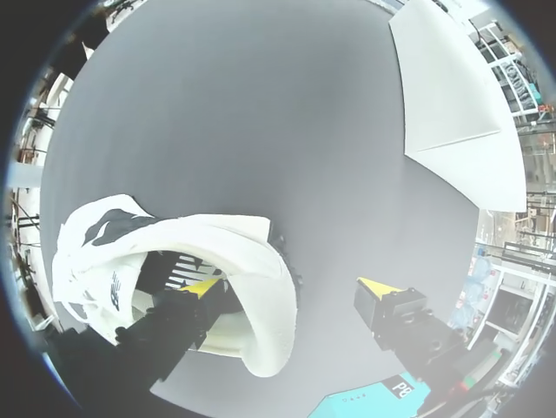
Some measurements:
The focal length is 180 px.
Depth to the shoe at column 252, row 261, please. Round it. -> 0.08 metres
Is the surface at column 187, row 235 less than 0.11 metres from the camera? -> yes
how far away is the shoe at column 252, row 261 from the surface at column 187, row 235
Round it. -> 0.04 metres
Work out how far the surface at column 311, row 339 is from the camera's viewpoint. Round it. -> 0.18 metres
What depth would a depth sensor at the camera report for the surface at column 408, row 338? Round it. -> 0.04 metres
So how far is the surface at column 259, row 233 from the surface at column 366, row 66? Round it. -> 0.26 metres
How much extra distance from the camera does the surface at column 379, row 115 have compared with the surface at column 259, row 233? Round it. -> 0.07 metres
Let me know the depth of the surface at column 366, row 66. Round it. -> 0.18 metres
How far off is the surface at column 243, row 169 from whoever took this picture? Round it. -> 0.16 metres
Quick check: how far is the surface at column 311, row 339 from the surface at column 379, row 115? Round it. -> 0.29 metres
